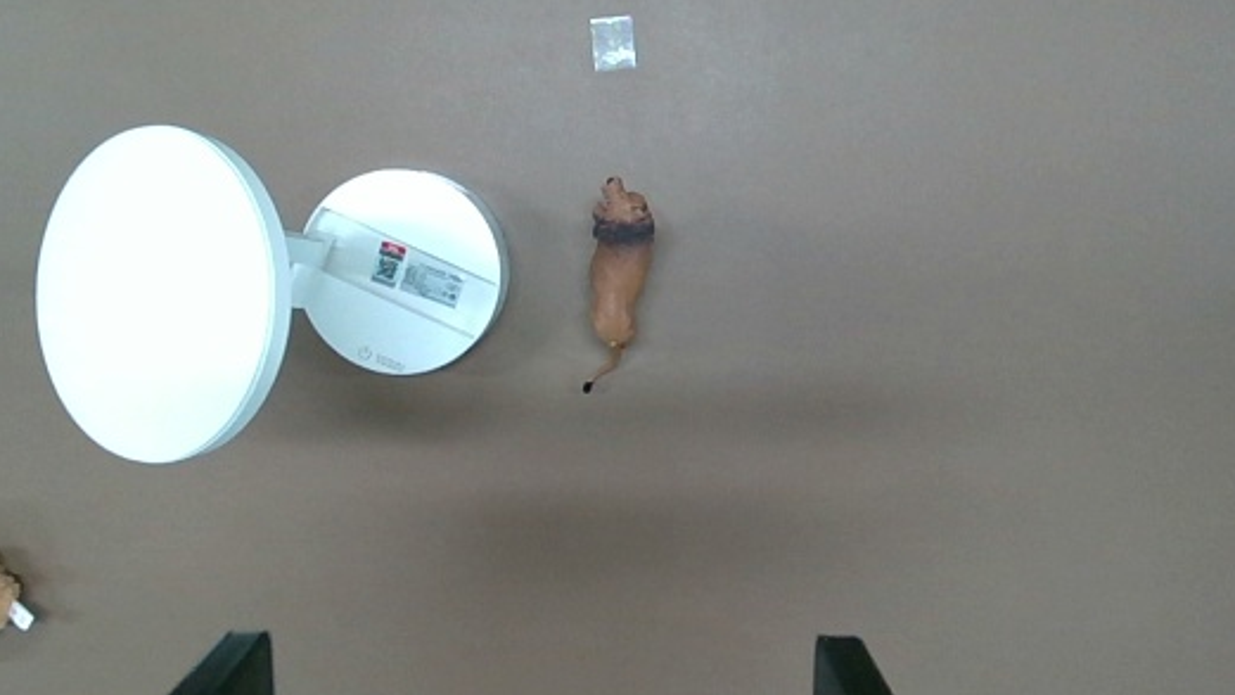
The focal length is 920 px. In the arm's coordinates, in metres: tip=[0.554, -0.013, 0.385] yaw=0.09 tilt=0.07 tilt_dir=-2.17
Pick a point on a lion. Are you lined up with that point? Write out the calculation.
Lion: at (617, 276)
Going straight down, the gripper lands at: (614, 331)
Offset right in the image ≈ 0.003 m
Offset up in the image ≈ 0.032 m
Image right, in the arm's axes = (cos(yaw), sin(yaw)) = (cos(0.09), sin(0.09)) = (0.996, 0.090)
Image up, in the arm's axes = (-sin(yaw), cos(yaw)) = (-0.090, 0.996)
Move = offset right × image right + offset up × image up = 0.003 × (0.996, 0.090) + 0.032 × (-0.090, 0.996) = (0.000, 0.032) m
New position = tip + move = (0.554, -0.013) + (0.000, 0.032) = (0.554, 0.019) m
Length of the move = √(0.000² + 0.032²) = 0.032 m
Lined up (within 0.02 m)? 0.032 ≥ 0.02, so no
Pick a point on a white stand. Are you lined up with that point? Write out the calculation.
White stand: at (408, 269)
Going straight down, the gripper lands at: (614, 331)
Offset right in the image ≈ -0.117 m
Offset up in the image ≈ 0.035 m
Image right, in the arm's axes = (cos(yaw), sin(yaw)) = (cos(0.09), sin(0.09)) = (0.996, 0.090)
Image up, in the arm's axes = (-sin(yaw), cos(yaw)) = (-0.090, 0.996)
Move = offset right × image right + offset up × image up = -0.117 × (0.996, 0.090) + 0.035 × (-0.090, 0.996) = (-0.120, 0.024) m
New position = tip + move = (0.554, -0.013) + (-0.120, 0.024) = (0.434, 0.011) m
Length of the move = √((-0.120)² + 0.024²) = 0.122 m
Lined up (within 0.02 m)? 0.122 ≥ 0.02, so no
